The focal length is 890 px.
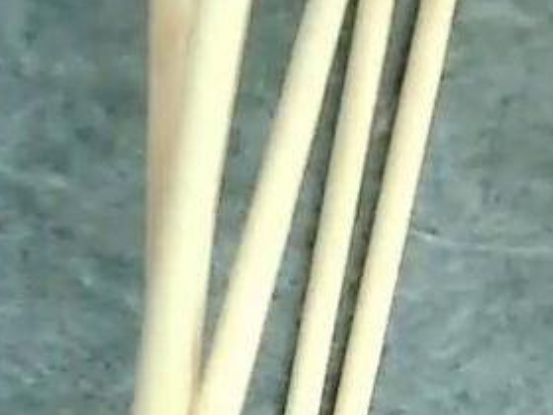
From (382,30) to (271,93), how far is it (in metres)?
0.021

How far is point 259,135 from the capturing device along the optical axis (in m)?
0.155

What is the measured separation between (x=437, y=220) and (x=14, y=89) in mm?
75

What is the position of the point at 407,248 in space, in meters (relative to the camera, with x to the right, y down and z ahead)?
(0.023, 0.007, 0.156)

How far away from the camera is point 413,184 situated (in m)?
0.155

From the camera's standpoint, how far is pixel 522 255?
0.517 feet

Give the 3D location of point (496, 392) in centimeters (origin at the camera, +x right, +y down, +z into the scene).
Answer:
(3.9, 3.3, 15.7)

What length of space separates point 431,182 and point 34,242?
0.227 feet

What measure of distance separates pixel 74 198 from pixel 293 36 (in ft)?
0.151

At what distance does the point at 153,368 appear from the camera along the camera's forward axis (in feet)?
0.359

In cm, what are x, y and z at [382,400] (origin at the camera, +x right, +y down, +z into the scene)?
(1.9, 3.4, 15.6)

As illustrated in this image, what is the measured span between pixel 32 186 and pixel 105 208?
0.013 m

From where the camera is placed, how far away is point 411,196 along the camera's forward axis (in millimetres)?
155

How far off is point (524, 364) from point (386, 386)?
0.024m

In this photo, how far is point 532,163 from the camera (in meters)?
0.158

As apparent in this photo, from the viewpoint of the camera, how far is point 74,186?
6.00 inches

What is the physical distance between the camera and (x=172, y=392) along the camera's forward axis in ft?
0.358

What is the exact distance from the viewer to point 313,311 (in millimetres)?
153
